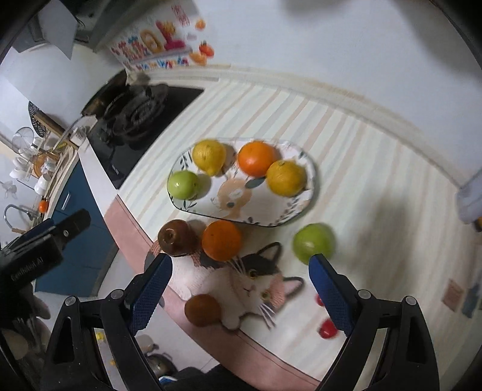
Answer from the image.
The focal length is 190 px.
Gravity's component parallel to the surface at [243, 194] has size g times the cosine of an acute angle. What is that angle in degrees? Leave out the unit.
88

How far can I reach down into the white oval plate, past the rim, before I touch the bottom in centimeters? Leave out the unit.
2.1

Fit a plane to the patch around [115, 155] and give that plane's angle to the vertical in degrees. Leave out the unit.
90

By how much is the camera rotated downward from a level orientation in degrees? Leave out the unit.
62

